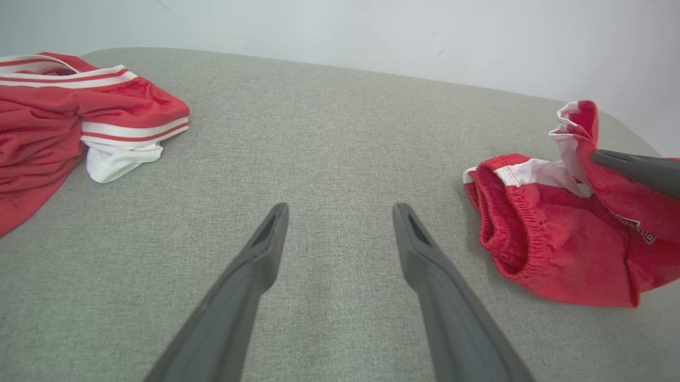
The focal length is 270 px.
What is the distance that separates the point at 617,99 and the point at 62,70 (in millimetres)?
1202

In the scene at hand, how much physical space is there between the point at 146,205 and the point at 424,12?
584 mm

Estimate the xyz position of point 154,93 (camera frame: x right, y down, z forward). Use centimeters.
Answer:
(-16.7, -8.8, 22.9)

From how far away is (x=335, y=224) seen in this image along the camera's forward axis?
21.9 centimetres

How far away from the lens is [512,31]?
22.08 inches

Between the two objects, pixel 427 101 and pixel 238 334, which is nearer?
pixel 238 334

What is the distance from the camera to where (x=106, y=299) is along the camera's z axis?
0.533 ft

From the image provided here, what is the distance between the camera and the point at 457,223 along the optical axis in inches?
9.55

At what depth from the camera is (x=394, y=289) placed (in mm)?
200

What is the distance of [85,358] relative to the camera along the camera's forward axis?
146mm

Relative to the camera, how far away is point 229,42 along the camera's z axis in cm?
51.5

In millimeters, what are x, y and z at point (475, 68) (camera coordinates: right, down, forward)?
(324, -294, 620)

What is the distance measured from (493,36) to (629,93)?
530mm

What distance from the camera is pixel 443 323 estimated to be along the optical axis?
0.068 meters

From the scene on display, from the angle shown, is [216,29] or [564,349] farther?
[216,29]

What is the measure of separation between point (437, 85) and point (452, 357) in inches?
17.89

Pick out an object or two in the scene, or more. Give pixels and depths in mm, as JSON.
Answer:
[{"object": "garment", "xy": [553, 250], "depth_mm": 206}]
